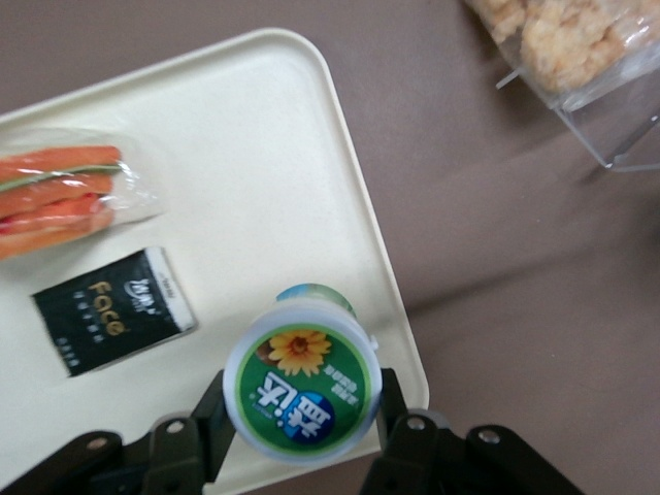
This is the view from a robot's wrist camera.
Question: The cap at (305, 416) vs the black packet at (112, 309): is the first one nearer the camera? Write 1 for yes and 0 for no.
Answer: 1

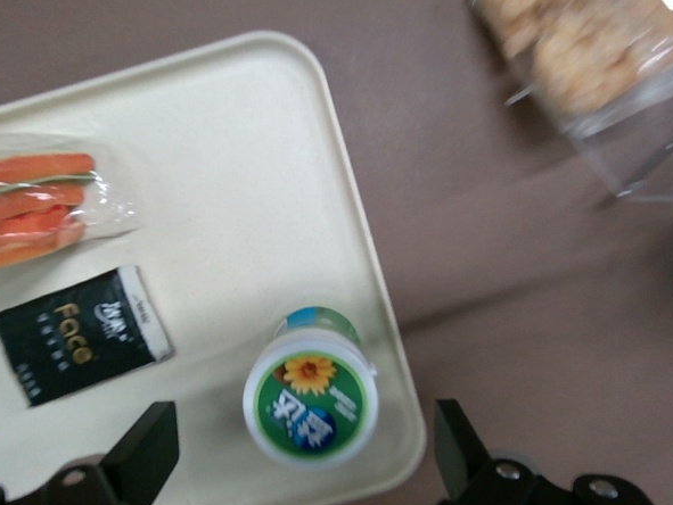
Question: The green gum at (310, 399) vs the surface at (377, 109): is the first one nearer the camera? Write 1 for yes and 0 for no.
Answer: 1

